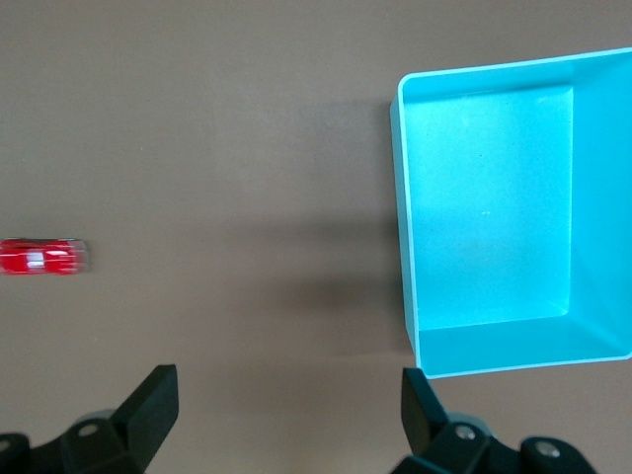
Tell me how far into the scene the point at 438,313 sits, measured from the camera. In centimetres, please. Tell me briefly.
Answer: 51.0 cm from the camera.
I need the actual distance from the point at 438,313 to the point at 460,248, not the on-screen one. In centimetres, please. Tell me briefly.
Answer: Around 9.2 cm.
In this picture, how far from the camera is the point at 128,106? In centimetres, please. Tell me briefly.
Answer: 46.3 cm, roughly.
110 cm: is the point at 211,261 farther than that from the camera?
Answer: No.
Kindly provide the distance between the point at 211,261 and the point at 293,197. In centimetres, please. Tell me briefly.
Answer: It comes to 13.6 cm.
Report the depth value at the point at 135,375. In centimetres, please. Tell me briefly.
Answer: I'd estimate 53.3 cm.
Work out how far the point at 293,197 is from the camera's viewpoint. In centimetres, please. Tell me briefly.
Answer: Around 48.2 cm.
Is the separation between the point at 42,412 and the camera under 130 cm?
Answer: Yes.
